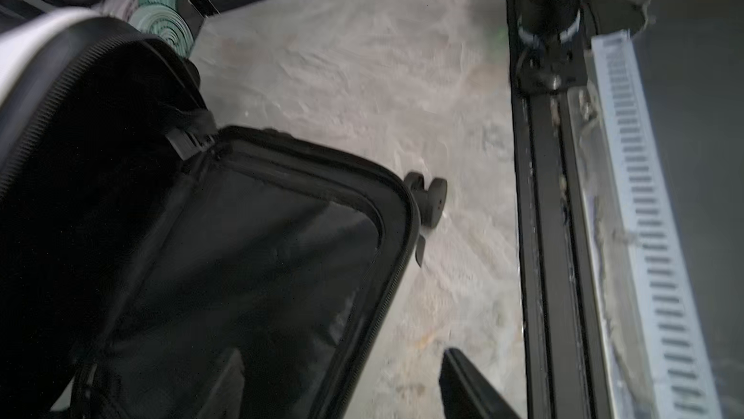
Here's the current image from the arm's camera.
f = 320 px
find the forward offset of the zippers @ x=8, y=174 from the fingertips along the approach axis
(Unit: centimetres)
Roughly 6.6 cm.
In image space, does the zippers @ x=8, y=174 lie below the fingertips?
No.
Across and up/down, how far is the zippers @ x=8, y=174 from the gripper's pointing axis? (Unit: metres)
Move 0.148 m to the left and 0.022 m up.
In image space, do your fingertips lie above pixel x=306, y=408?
Yes.
